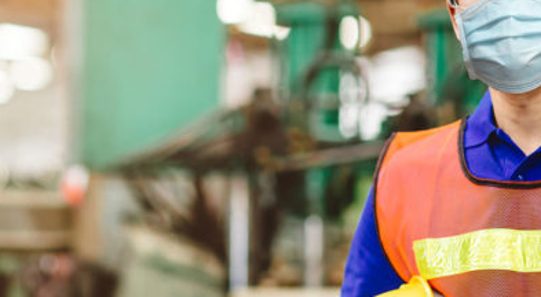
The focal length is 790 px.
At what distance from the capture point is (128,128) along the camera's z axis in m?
5.05

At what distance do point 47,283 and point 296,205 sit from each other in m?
2.03

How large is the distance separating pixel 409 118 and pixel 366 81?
559 mm

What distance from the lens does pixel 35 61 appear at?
19331 millimetres

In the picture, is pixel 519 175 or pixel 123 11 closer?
pixel 519 175

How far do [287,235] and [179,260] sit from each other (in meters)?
0.60

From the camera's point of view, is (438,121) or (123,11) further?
(123,11)

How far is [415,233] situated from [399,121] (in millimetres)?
2231

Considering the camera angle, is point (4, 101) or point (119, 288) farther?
point (4, 101)

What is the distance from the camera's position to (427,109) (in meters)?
3.48

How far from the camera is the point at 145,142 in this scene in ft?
16.6

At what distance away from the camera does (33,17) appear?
15.0m

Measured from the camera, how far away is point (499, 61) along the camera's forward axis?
4.26ft

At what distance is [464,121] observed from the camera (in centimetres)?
141

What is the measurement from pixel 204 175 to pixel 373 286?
3.16 m

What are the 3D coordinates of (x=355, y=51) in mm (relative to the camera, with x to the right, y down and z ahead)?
(488, -555, 4513)

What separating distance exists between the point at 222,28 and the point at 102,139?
1.04 m

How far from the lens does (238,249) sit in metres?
4.21

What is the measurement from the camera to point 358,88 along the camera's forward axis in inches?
159

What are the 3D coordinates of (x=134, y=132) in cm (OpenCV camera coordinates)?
(-84, -10, 506)

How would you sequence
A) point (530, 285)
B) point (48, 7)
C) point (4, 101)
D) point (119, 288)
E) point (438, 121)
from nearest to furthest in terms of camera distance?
point (530, 285), point (438, 121), point (119, 288), point (48, 7), point (4, 101)

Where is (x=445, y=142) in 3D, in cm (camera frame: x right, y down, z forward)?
(31, -1, 140)

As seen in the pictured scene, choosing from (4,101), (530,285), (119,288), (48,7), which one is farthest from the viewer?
(4,101)
